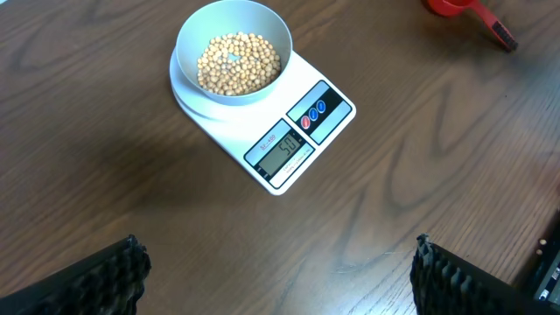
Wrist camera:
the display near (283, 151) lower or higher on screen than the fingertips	Higher
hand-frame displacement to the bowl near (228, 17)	6.1 cm left, 7.4 cm up and 29.3 cm forward
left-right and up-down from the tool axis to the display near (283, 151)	0.2 cm right and 6.9 cm down
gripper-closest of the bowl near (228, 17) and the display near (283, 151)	The display
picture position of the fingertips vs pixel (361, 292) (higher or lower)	Higher
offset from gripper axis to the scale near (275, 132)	0.8 cm left and 5.0 cm down
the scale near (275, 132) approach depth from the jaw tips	24.5 cm
